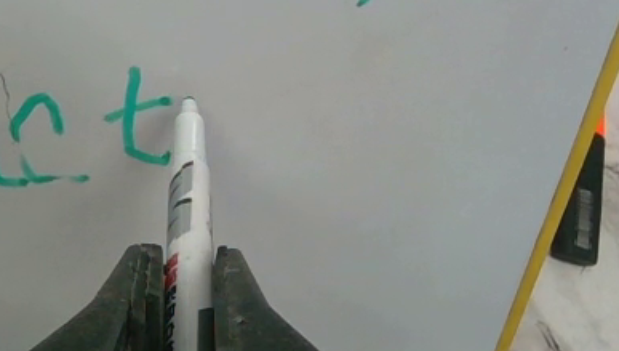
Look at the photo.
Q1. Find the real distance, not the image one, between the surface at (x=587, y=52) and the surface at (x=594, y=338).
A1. 19.5 centimetres

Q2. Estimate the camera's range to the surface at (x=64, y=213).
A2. 20.4 centimetres

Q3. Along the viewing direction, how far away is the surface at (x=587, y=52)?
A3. 23.2 centimetres

